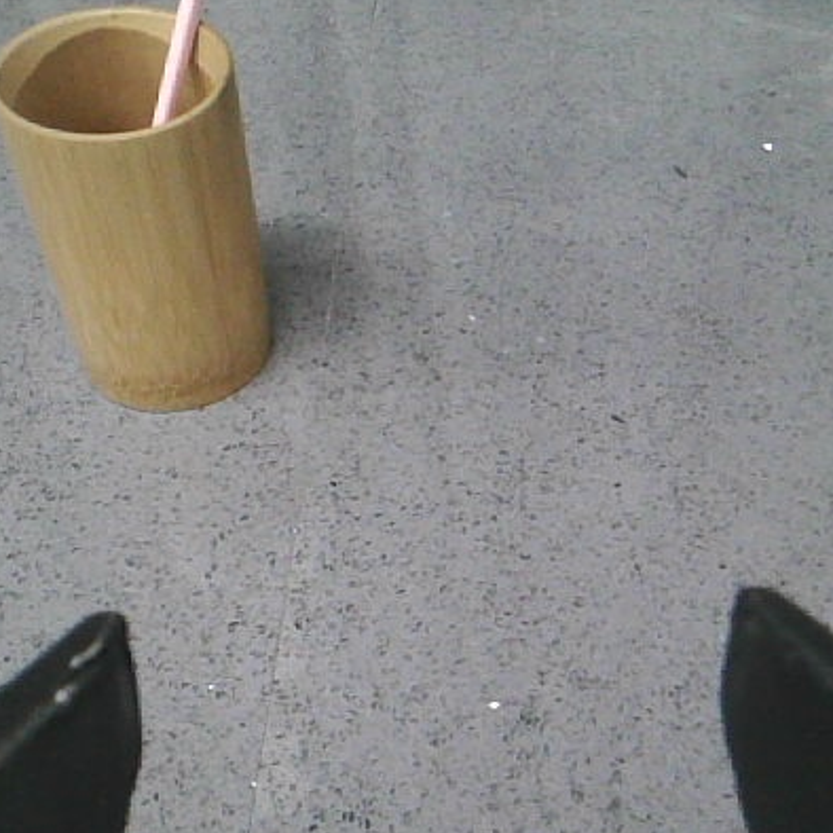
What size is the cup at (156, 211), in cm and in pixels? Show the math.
Physical size ~ 14.8 cm
Edges: (87, 11), (221, 399)
Size in the image = sqrt((221 - 87)**2 + (399 - 11)**2) = 410 px
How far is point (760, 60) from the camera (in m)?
0.60
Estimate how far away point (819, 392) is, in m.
0.43
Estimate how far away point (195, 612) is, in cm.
35.3
